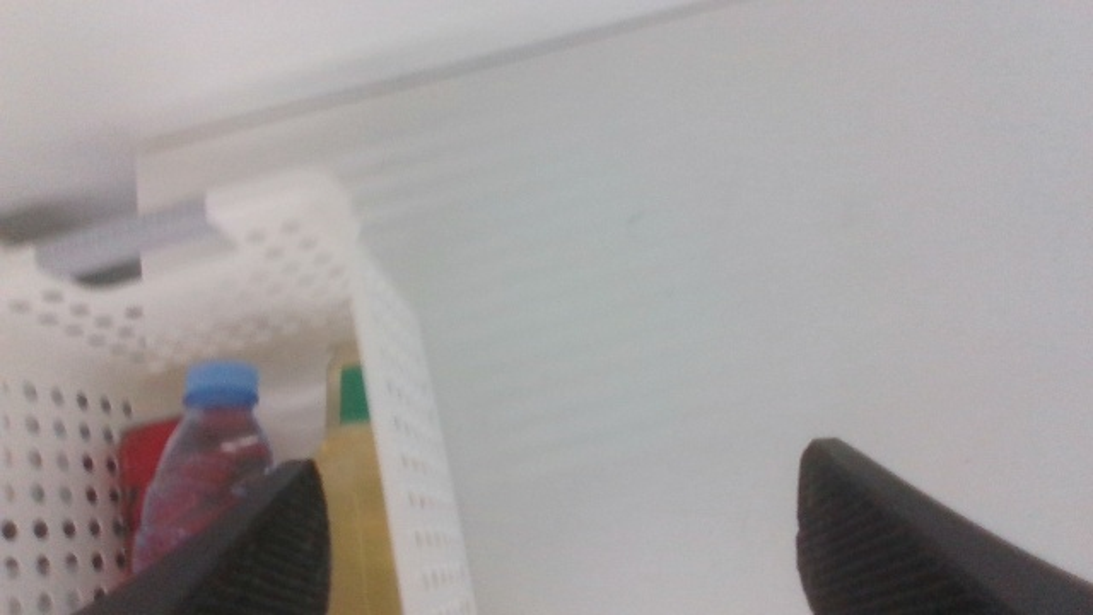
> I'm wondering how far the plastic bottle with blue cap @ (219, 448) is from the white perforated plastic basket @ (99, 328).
~3.3 inches
